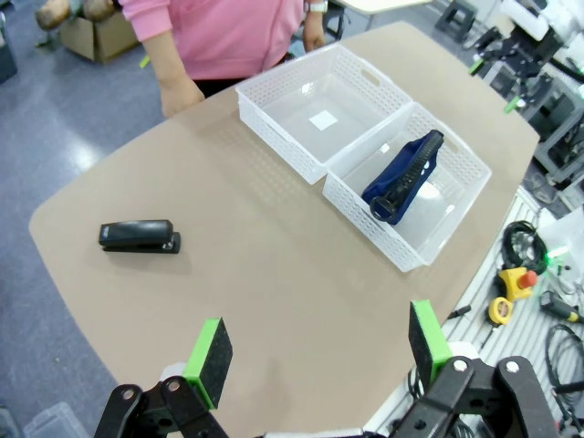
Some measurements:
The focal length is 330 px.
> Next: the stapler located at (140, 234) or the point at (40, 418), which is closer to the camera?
The stapler located at (140, 234)
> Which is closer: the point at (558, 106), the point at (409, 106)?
The point at (409, 106)
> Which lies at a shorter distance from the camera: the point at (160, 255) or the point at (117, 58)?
The point at (160, 255)
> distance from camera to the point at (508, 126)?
79.5 centimeters
